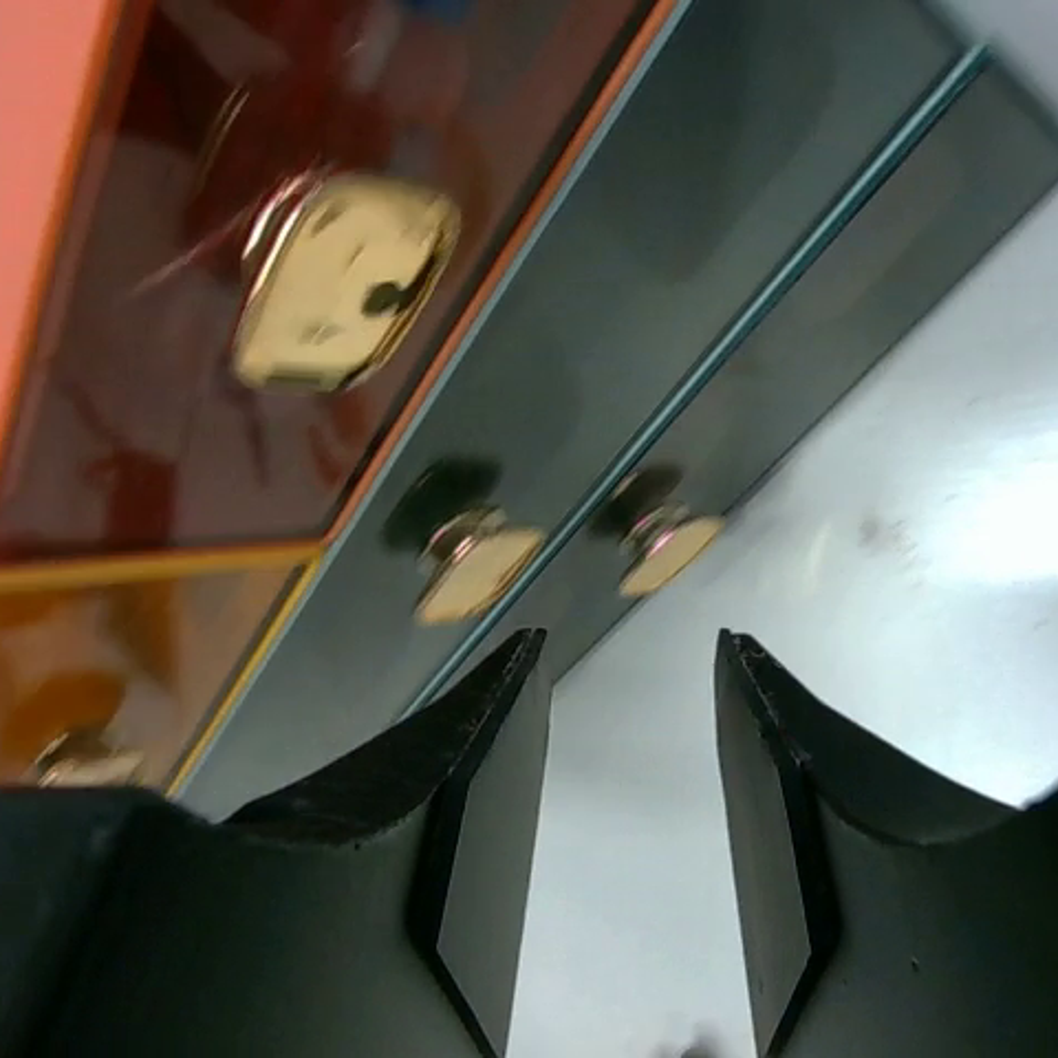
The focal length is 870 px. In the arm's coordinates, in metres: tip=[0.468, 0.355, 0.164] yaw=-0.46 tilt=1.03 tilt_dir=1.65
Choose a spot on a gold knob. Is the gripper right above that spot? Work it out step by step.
Gold knob: at (80, 759)
Where the gripper would land: (969, 579)
Offset right in the picture ≈ -0.144 m
Offset up in the picture ≈ -0.038 m
Picture right, in the arm's axes = (cos(yaw), sin(yaw)) = (cos(-0.46), sin(-0.46)) = (0.896, -0.444)
Picture up, in the arm's axes = (-sin(yaw), cos(yaw)) = (0.444, 0.896)
Move = offset right · picture right + offset up · picture up = -0.144 · (0.896, -0.444) + (-0.038) · (0.444, 0.896) = (-0.146, 0.030) m
Target = tip + move = (0.468, 0.355) + (-0.146, 0.030) = (0.322, 0.385) m
Distance to move = √((-0.146)² + 0.030²) = 0.149 m
Lined up (within 0.02 m)? 0.149 ≥ 0.02, so no
